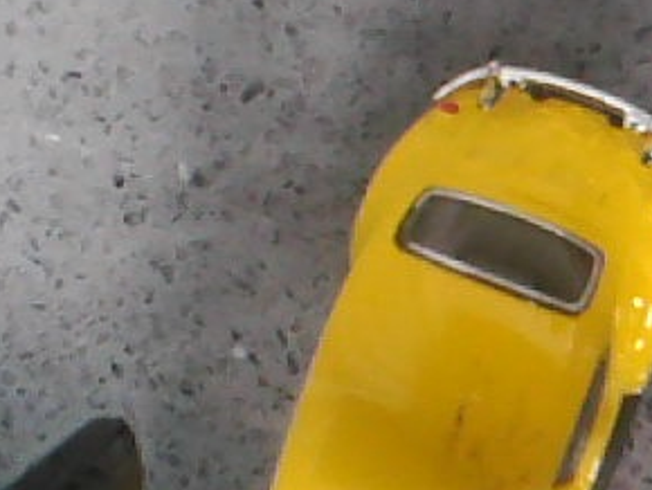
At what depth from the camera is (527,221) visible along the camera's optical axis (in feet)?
0.470

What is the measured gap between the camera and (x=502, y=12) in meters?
0.168

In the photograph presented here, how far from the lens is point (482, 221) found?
0.145 meters

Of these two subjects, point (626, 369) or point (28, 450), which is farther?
point (28, 450)

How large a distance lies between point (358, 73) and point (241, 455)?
6.7 cm

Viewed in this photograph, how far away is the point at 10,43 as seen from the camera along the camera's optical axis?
200mm

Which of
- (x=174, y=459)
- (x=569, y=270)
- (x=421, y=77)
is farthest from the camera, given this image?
(x=174, y=459)

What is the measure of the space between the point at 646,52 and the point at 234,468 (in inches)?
3.77

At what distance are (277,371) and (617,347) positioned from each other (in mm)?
62

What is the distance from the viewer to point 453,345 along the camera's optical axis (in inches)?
5.57

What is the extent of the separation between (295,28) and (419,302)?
0.059 metres

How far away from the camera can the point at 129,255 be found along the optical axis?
19.4 cm

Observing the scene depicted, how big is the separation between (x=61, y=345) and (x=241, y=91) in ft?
0.184

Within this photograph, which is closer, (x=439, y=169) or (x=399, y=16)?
(x=439, y=169)

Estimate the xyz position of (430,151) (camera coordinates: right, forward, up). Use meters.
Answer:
(0.015, 0.154, 0.013)

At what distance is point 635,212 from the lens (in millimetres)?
145

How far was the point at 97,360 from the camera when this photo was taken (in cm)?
19.8

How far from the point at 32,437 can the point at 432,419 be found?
9.2cm

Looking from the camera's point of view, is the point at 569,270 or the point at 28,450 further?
the point at 28,450

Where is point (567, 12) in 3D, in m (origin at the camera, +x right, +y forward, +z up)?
(0.036, 0.165, 0.035)

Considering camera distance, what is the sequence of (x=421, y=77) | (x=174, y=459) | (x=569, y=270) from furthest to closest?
(x=174, y=459) > (x=421, y=77) > (x=569, y=270)

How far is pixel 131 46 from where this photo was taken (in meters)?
0.191

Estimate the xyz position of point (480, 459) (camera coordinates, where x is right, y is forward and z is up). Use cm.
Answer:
(2.0, 14.0, -2.7)
